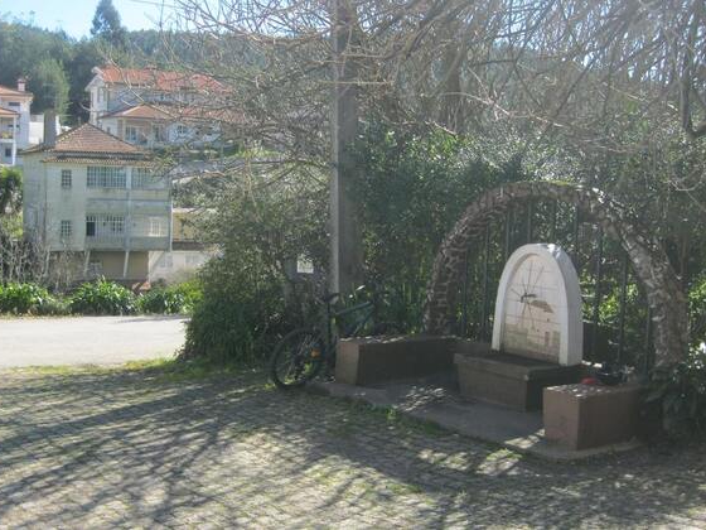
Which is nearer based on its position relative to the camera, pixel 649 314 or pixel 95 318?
pixel 649 314

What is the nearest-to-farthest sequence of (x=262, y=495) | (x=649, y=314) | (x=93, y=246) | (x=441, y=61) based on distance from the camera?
(x=262, y=495) < (x=649, y=314) < (x=441, y=61) < (x=93, y=246)

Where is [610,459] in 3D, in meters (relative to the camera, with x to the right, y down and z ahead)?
(1.81, 1.37, 6.91)

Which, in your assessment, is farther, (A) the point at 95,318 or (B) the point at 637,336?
(A) the point at 95,318

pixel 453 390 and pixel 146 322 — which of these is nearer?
pixel 453 390

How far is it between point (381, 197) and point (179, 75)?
323 cm

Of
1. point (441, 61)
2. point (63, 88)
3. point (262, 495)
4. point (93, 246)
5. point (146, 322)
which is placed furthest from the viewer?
point (63, 88)

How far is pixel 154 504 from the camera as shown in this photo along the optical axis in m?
5.86

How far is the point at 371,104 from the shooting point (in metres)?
11.5

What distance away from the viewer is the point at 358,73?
1048cm

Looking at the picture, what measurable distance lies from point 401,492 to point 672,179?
3.62 metres

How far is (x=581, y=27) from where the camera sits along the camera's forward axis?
7499 millimetres

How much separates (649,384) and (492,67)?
574 cm

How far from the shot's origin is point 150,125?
577 inches

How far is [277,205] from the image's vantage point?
39.5 feet

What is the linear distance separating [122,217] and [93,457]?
159 ft

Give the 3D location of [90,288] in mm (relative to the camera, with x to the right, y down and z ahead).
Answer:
(-6304, 560, 22941)

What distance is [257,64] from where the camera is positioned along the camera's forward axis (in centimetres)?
1182

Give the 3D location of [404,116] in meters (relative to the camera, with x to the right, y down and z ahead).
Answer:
(0.60, -1.75, 11.50)

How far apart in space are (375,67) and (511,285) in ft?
9.33

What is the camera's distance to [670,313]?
289 inches

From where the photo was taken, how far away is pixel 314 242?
40.2ft

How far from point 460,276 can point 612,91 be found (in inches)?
111
